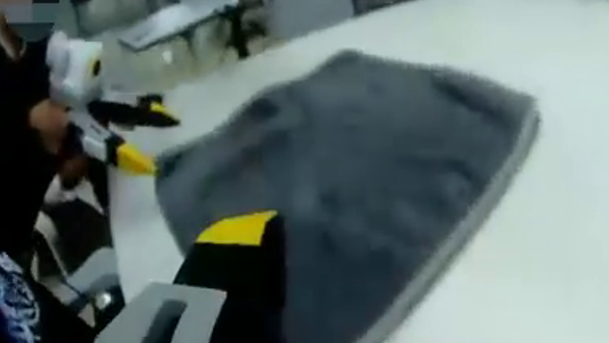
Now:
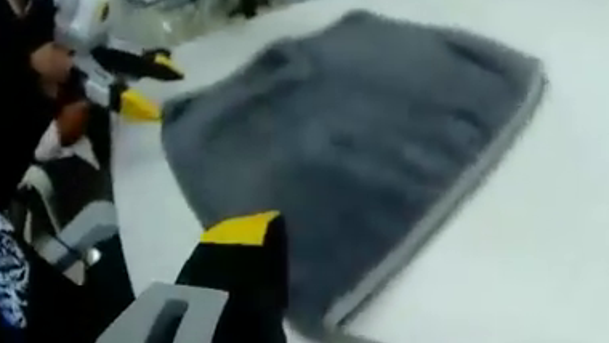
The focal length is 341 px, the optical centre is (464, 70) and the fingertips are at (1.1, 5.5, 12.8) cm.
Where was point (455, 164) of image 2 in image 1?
[446, 218]
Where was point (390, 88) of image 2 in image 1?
[378, 138]
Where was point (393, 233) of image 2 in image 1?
[384, 295]
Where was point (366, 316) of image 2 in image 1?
out of view
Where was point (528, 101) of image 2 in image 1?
[520, 144]
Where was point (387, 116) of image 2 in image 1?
[376, 167]
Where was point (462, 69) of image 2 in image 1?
[452, 113]
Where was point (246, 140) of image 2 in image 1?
[237, 198]
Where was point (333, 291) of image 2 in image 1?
out of view
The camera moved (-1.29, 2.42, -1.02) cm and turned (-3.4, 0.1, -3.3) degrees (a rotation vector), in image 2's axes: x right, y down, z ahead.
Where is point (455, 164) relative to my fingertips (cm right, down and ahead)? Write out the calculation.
Match in image 1: (446, 218)
Lens distortion: too large to triangulate
Depth: about 24.8 cm
Right of the camera: about -0.7 cm
Down from the camera: about 7.0 cm
From the fingertips = (right, down, depth) - fingertips = (-0.7, 7.0, 24.8) - (1.1, 5.5, 12.8) = (-1.8, 1.5, 12.0) cm
Would the fingertips close on that exact spot? no
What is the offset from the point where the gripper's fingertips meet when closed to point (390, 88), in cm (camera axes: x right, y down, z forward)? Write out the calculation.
Match in image 1: (378, 138)
Lens distortion: too large to triangulate
Depth: about 34.7 cm
Right of the camera: about -7.7 cm
Down from the camera: about 2.0 cm
From the fingertips = (right, down, depth) - fingertips = (-7.7, 2.0, 34.7) - (1.1, 5.5, 12.8) = (-8.8, -3.5, 21.9) cm
Would the fingertips close on that exact spot? no
